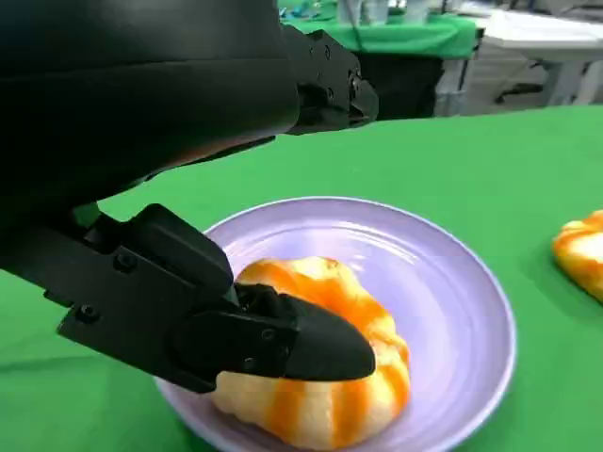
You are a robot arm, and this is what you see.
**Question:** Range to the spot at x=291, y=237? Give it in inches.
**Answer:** 10.9in

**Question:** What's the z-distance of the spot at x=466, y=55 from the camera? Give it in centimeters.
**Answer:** 77.1cm

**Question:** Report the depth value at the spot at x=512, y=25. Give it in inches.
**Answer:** 39.1in

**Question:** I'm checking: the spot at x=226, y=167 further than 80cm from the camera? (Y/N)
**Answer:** N

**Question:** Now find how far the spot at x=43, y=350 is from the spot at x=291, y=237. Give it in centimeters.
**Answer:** 16.5cm

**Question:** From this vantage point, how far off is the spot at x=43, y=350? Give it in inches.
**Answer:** 8.1in

